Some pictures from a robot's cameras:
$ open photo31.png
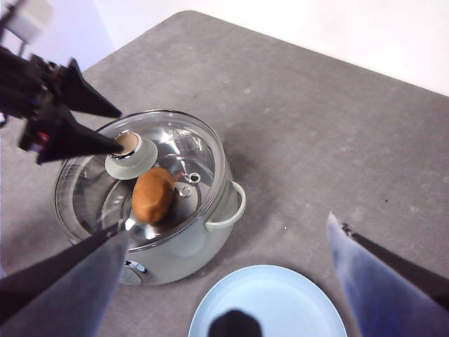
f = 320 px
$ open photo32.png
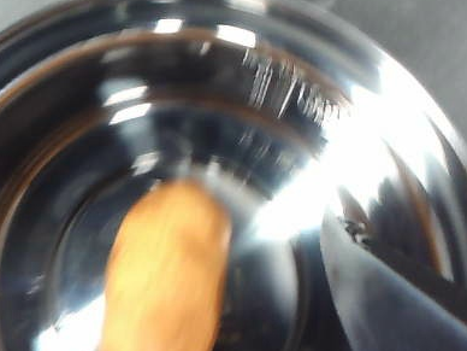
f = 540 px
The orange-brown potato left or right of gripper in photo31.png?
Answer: Left.
